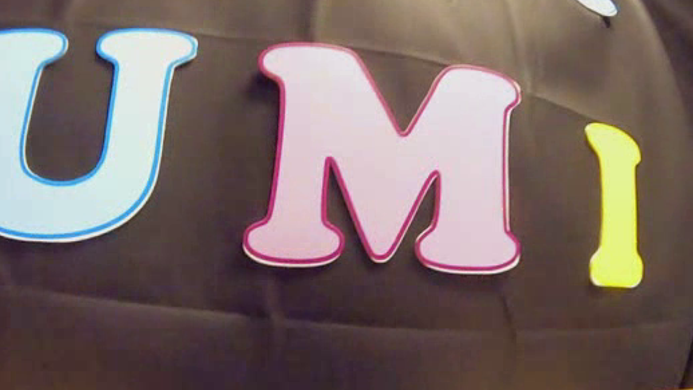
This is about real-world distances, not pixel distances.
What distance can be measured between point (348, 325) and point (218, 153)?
28.0 cm

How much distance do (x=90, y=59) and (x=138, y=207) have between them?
237mm

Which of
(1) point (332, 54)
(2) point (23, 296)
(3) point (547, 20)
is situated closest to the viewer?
(2) point (23, 296)

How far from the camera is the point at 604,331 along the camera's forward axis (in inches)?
23.71

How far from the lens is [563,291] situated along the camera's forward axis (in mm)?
580

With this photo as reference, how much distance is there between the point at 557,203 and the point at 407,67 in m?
0.31

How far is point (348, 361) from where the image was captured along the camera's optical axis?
1.575 feet

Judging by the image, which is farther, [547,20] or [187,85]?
[547,20]

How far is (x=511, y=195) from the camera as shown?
571 mm

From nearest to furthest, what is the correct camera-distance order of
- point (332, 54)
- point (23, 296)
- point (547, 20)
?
point (23, 296) < point (332, 54) < point (547, 20)

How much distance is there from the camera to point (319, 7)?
56.0 centimetres

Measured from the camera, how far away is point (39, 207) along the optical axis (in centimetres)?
41.1

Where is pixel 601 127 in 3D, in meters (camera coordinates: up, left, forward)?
(0.146, -0.451, 0.651)

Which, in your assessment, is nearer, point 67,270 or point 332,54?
point 67,270

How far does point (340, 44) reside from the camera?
55.7 centimetres

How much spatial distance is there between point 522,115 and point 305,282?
1.381 feet

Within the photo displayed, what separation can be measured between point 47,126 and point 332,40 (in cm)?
39.3

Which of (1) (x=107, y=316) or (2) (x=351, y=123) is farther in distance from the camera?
(2) (x=351, y=123)

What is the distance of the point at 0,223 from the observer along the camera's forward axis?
39.1 cm

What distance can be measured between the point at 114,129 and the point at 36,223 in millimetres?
160

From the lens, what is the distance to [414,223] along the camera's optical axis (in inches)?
20.57

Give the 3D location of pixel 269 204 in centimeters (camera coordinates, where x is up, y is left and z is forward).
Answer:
(-1.2, 9.0, 49.4)

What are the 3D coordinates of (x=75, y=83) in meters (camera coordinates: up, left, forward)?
(0.172, 0.332, 0.446)
